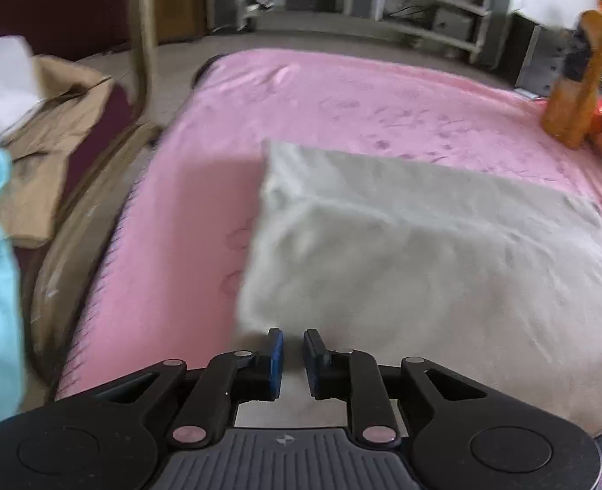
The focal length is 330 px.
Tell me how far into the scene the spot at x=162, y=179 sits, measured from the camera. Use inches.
10.2 in

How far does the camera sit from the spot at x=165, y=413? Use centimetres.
6.8 cm

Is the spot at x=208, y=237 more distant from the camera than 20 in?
no

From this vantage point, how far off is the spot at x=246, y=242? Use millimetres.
219 mm

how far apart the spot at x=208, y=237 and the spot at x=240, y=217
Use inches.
1.1 in

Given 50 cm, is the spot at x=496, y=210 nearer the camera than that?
yes

